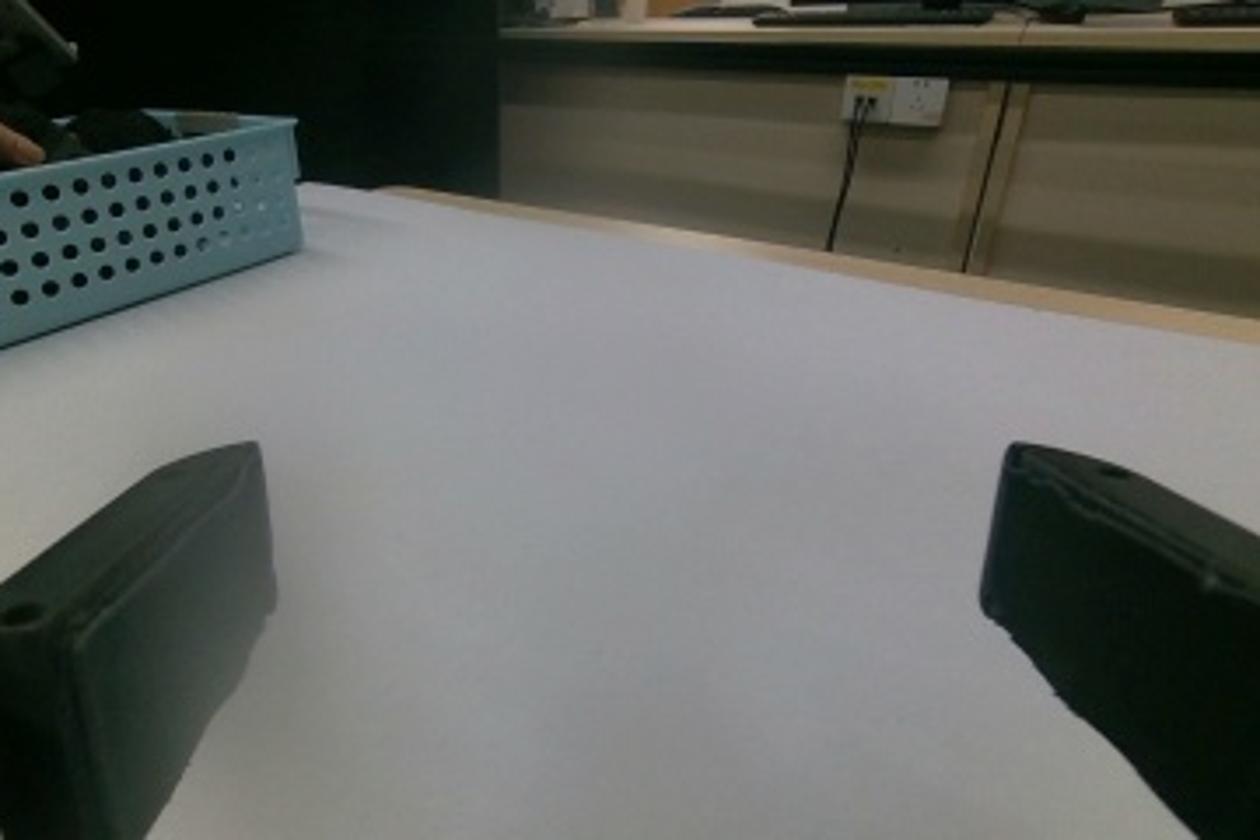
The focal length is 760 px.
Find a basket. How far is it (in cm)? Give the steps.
Position in the image: (82, 229)
Edge pixels: (30, 168), (72, 323)
Span in pixels = √((72 − 30)² + (323 − 168)²) = 161 px
Real span ≈ 8.0 cm
Depth = focal length × real span ÷ span in pixels = 760 × 8.0 ÷ 161 = 37.8 cm
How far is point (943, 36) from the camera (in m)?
1.215
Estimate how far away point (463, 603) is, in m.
0.222
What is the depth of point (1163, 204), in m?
1.198
